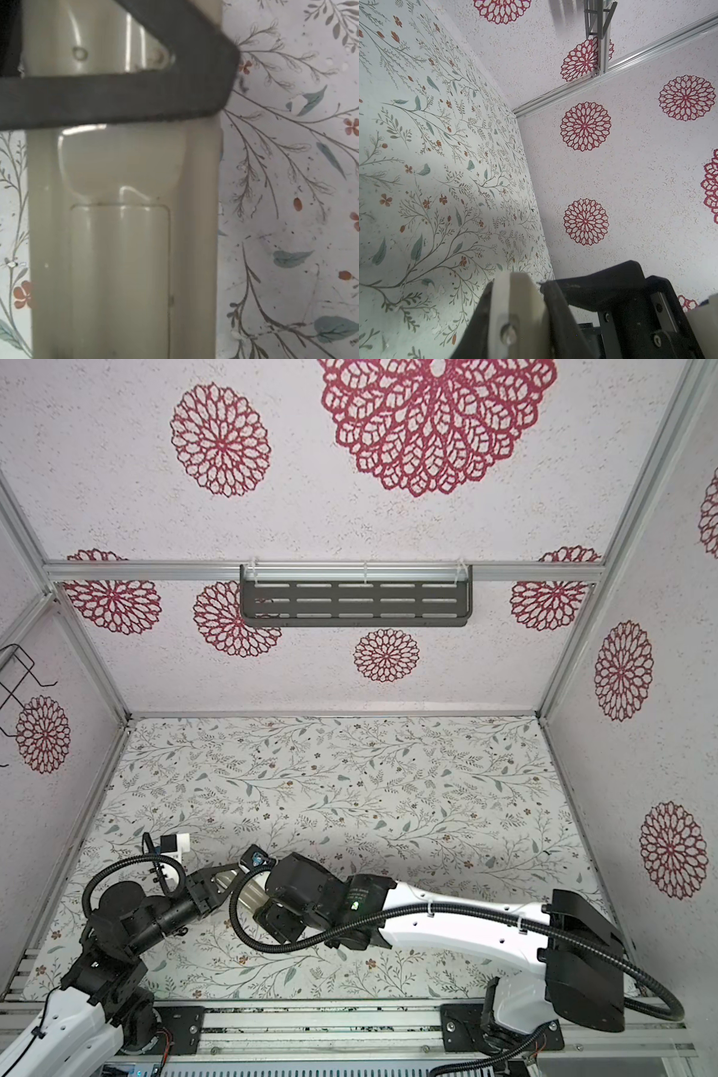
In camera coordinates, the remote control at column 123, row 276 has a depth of 9.7cm.
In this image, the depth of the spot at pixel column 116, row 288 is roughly 9.7cm.
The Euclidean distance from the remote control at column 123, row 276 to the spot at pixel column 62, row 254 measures 1.5cm.
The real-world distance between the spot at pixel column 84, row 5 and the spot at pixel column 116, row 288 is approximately 6.1cm.
